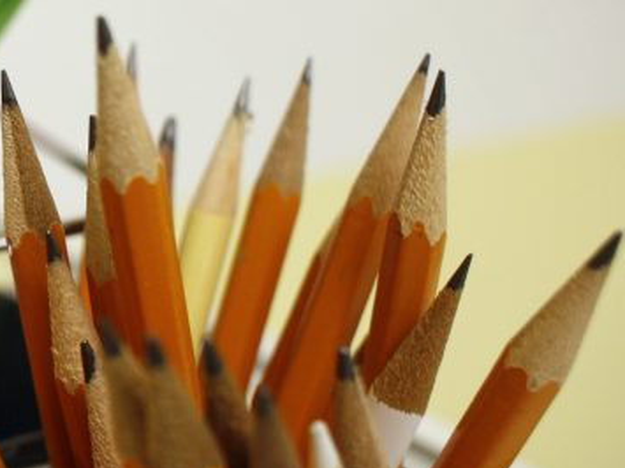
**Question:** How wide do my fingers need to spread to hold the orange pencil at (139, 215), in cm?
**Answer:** 0.7

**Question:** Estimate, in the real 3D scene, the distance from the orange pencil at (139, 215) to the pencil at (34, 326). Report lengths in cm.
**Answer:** 2.9

